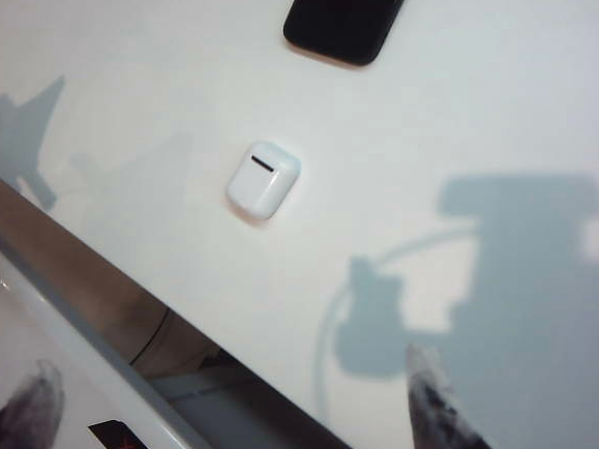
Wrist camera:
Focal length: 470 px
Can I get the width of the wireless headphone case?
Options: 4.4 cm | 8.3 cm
4.4 cm
